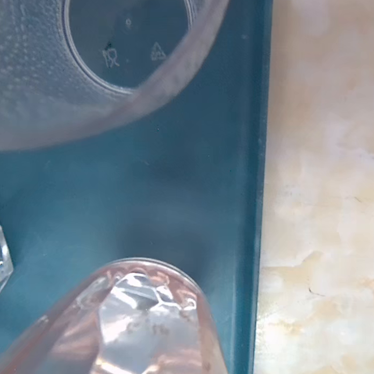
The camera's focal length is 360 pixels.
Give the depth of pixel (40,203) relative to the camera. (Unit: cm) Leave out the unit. 16.6
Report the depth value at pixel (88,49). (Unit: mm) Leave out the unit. 153
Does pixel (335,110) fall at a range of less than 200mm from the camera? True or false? True
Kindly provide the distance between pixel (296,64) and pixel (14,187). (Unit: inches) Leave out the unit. 5.0
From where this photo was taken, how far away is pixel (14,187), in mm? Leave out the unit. 166
